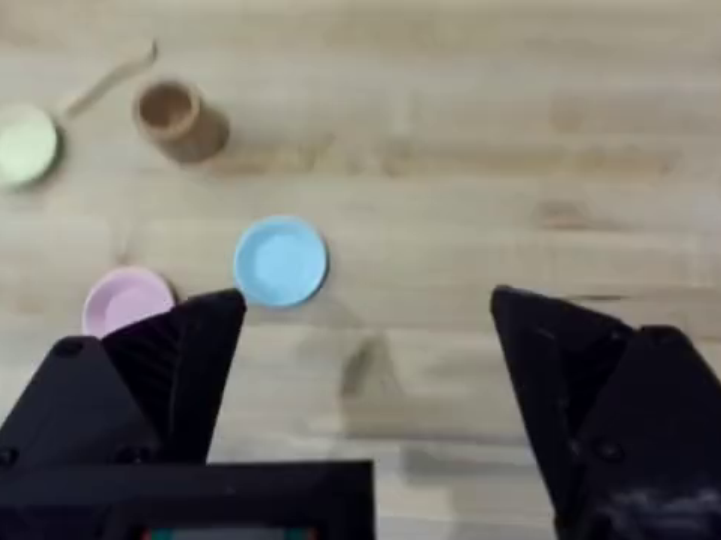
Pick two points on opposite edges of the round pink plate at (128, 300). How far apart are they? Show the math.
Real size ≈ 7.3 cm
Opposite edges: (83, 313), (165, 280)
Size in the image = sqrt((165 - 83)^2 + (313 - 280)^2) = 88 px
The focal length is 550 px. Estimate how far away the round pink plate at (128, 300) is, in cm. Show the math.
Depth = focal length * real size / size in the image = 550 * 7.3 / 88 = 45.6 cm
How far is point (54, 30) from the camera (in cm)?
54.4
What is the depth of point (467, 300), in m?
0.46
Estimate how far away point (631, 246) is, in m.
0.46
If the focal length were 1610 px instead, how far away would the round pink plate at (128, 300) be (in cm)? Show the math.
Depth = focal length * real size / size in the image = 1610 * 7.3 / 88 = 133.6 cm
